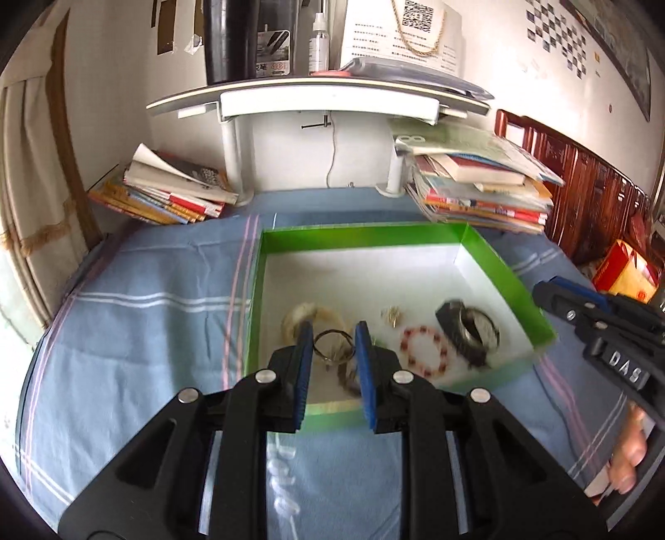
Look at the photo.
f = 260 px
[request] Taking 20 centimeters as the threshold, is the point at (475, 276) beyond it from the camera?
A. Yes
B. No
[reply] A
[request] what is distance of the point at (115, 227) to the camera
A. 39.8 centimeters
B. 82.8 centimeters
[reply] A
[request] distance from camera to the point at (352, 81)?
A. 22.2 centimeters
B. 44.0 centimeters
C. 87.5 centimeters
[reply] A
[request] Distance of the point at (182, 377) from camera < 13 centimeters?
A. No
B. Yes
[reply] A
